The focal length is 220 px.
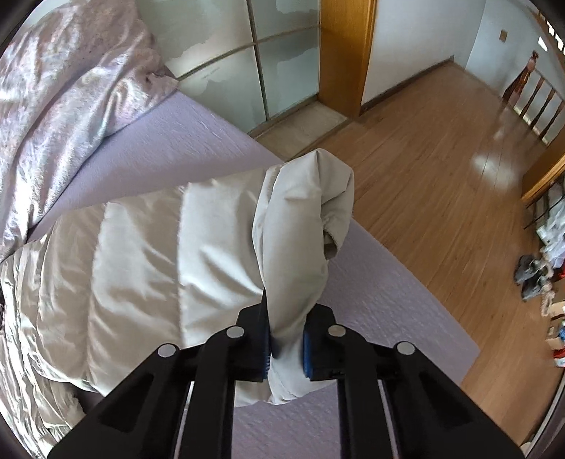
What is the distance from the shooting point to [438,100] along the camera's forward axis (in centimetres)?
124.5

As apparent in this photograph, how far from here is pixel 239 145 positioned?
0.631ft

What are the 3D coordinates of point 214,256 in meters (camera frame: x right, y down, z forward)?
(-0.041, 0.016, 0.131)

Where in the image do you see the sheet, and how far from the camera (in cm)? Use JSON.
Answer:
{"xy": [377, 298], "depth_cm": 13.1}

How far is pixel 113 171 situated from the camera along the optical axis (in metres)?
0.212

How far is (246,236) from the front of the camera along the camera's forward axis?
130 millimetres

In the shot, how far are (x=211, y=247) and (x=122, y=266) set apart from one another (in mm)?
75

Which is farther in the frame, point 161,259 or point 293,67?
point 293,67

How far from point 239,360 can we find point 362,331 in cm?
8.9

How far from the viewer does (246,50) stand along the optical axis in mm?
695

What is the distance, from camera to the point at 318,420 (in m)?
0.101

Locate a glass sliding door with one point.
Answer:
(250, 61)

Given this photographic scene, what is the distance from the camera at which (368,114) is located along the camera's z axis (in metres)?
1.155

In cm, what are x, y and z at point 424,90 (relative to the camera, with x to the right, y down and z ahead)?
(116.2, -114.8, 129.8)

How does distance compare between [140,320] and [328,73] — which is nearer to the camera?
[140,320]

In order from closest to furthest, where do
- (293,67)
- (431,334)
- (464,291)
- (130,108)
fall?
1. (431,334)
2. (130,108)
3. (464,291)
4. (293,67)

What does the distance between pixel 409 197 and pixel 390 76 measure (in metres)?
0.868

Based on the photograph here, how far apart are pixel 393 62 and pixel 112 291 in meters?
1.613

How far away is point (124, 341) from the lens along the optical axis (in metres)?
0.107
